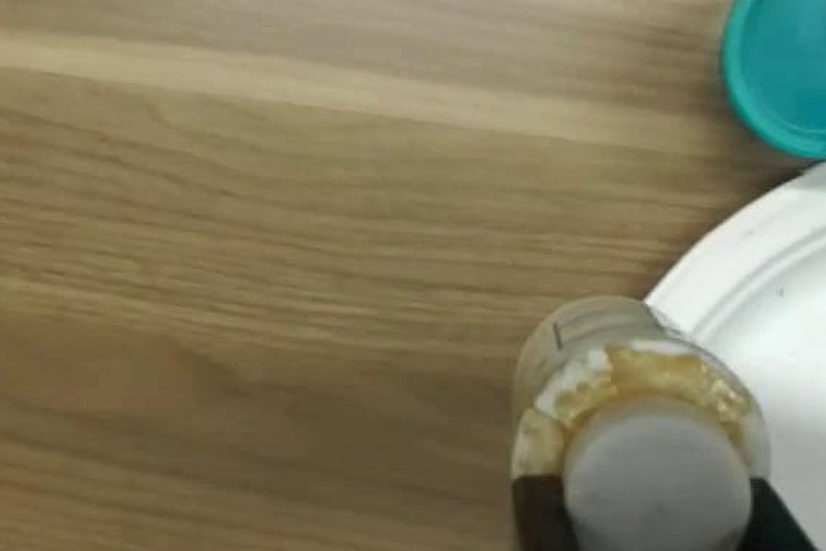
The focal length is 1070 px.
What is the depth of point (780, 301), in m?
0.311
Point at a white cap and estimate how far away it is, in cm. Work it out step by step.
Position in the image: (658, 479)
Opposite edges: (566, 493), (751, 493)
Size in the image = 751 - 566 = 185 px
Physical size ≈ 2.7 cm
Distance = focal length × physical size / size in the image = 1070 × 2.7 / 185 = 15.6 cm
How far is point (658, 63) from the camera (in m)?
0.301
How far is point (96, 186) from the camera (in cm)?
32.6
